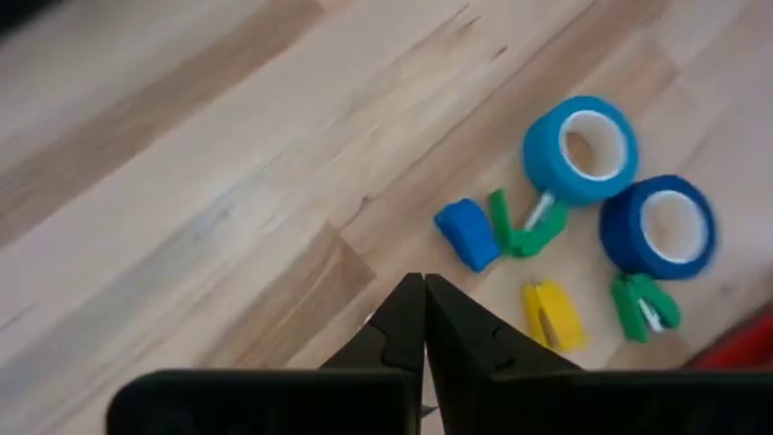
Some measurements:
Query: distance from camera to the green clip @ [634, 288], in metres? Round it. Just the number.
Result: 0.23
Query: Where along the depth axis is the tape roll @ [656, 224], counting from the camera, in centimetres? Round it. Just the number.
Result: 23
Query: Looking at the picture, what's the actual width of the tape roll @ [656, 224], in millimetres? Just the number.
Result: 65
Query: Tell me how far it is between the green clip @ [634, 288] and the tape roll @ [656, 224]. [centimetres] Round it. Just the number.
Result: 4
